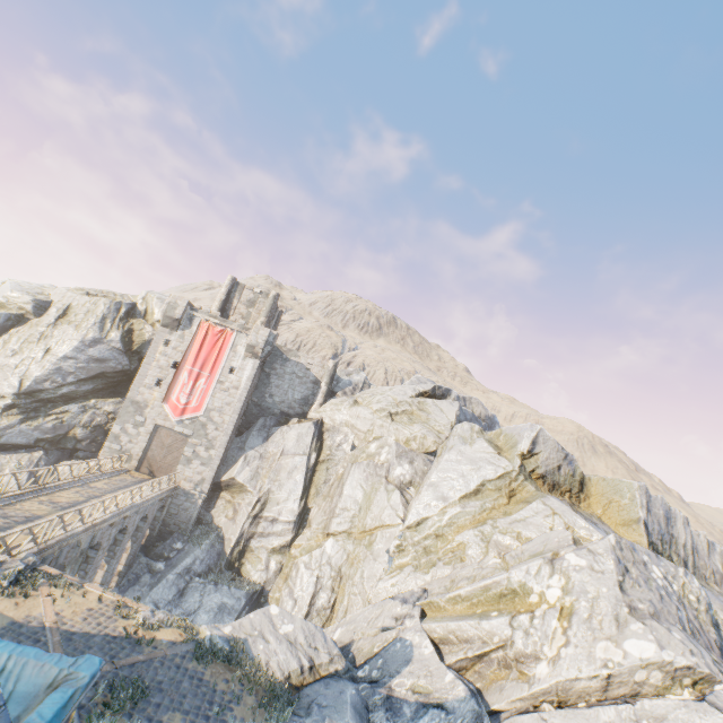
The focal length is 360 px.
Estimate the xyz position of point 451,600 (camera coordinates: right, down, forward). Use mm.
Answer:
(3597, 9568, 14477)

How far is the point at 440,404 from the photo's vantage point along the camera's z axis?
33469 mm

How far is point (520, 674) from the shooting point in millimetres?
11477

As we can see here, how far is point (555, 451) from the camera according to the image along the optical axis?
915 inches

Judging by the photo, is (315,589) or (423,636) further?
(315,589)

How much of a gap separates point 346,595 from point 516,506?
35.6 ft

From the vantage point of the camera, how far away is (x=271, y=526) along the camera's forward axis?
2728 centimetres

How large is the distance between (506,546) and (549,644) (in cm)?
739

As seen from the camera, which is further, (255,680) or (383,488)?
(383,488)

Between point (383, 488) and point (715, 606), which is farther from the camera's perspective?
point (383, 488)

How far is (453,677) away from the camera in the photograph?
1082 centimetres

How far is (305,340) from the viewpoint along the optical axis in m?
74.4

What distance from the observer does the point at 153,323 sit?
34.7 meters

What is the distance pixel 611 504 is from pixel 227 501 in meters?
27.6

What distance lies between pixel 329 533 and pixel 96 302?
95.7ft

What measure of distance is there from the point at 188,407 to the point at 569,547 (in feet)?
92.7

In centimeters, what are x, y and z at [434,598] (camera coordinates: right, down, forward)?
(301, 977, 1493)

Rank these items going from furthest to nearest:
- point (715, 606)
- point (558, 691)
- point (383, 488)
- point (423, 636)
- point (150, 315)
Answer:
point (150, 315) → point (383, 488) → point (715, 606) → point (423, 636) → point (558, 691)

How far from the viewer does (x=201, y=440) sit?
30.3 metres

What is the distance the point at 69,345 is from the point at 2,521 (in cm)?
1919

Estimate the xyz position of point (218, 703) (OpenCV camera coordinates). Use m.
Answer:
(-3.94, 9.43, 9.98)

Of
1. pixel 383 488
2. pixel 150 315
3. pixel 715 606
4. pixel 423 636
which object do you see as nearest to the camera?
pixel 423 636

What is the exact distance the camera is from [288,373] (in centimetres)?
3531
